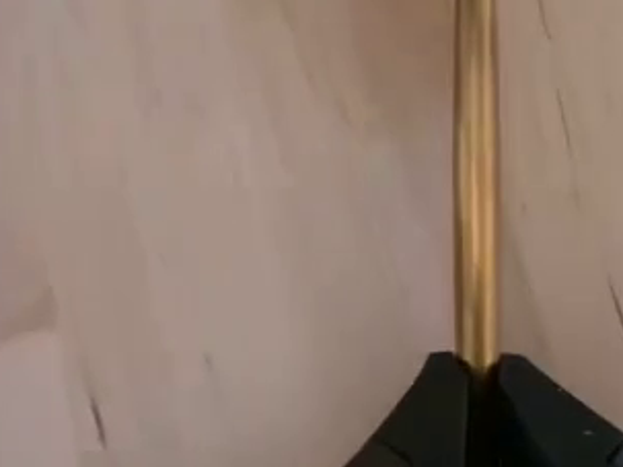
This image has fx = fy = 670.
Of pixel 241,7 and the gold fork seen at 478,136, the shallower in depth is the gold fork seen at 478,136.
The segment joining the gold fork seen at 478,136 and pixel 375,387 has a length of 50 mm.
Looking through the camera, pixel 311,87 is about 138 mm away.
Depth-wise, of pixel 364,340 and pixel 144,81, the nearer is pixel 364,340.
By my estimate, pixel 375,387 is 121 mm from the camera.
Pixel 169,147 lies at roughly 144 mm from the camera.
Pixel 350,284 lies at roughly 127 mm from the camera.
